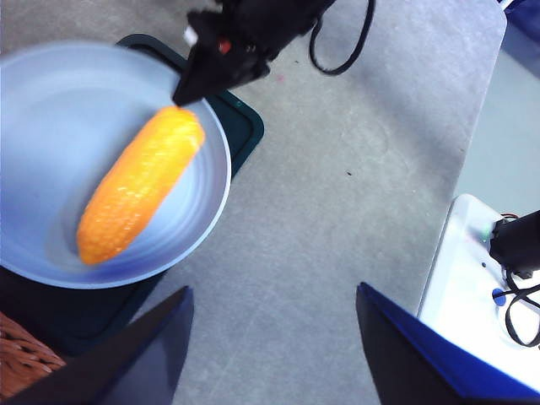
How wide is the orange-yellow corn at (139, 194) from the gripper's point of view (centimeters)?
4.7 centimeters.
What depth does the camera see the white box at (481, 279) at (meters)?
0.437 meters.
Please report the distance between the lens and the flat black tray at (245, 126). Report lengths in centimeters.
39.6 centimeters.
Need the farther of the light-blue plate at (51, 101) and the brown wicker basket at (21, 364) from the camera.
The light-blue plate.
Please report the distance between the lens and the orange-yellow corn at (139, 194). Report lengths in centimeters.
28.5 centimeters.
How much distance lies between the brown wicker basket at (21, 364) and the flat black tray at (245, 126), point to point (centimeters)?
27.2 centimeters.
